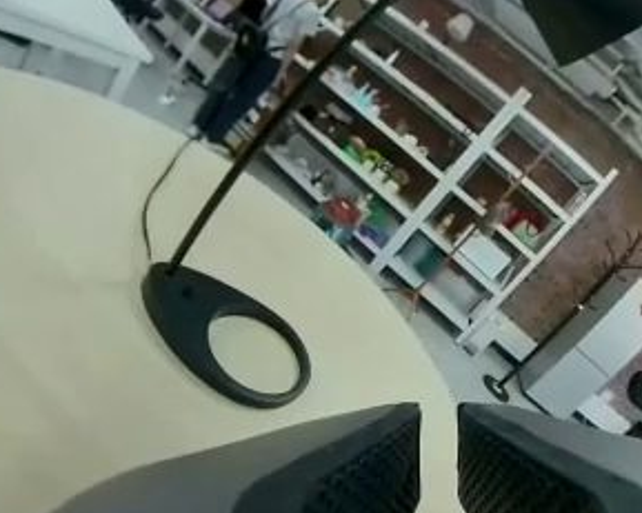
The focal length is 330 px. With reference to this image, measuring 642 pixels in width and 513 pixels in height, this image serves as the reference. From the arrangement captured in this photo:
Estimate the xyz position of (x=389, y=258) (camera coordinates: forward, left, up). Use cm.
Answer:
(281.4, -57.9, -2.1)

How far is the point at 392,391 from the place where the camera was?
46.2 cm

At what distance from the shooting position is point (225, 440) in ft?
0.933

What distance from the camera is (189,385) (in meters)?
0.312

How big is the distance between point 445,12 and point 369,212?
2.279 meters

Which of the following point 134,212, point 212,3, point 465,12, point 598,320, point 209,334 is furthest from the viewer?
point 212,3

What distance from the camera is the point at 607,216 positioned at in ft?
7.699

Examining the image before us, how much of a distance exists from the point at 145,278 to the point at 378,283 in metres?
2.459

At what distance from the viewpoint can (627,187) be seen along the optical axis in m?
2.217

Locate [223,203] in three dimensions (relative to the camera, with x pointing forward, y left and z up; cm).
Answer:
(63.3, 18.1, 9.6)

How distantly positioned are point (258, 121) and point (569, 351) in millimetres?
3592

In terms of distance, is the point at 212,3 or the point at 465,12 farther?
the point at 212,3

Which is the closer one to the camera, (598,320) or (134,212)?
(134,212)

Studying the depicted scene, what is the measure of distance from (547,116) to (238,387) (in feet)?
11.181

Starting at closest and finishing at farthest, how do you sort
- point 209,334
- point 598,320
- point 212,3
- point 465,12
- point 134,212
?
1. point 209,334
2. point 134,212
3. point 598,320
4. point 465,12
5. point 212,3

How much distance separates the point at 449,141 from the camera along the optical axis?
271.2 cm

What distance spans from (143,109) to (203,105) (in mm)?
468

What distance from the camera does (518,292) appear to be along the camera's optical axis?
9.275 ft

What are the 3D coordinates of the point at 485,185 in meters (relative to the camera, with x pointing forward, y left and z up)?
(2.766, -1.491, 0.673)

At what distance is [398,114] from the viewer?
302.4 centimetres

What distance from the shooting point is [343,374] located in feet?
1.448

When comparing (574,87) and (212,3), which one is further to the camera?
(212,3)

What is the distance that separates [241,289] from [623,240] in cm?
347.1
